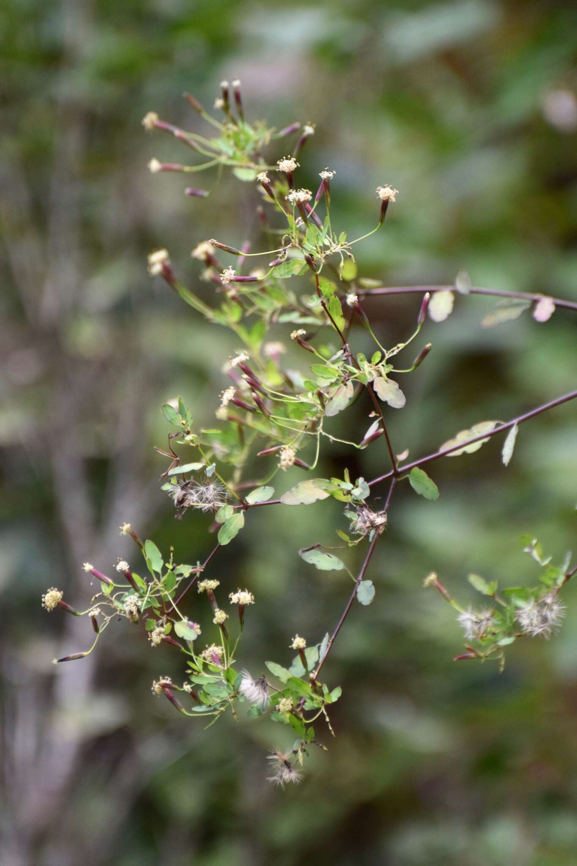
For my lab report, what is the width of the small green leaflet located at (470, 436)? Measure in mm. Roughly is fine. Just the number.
7
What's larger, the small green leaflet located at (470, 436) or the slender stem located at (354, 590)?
slender stem
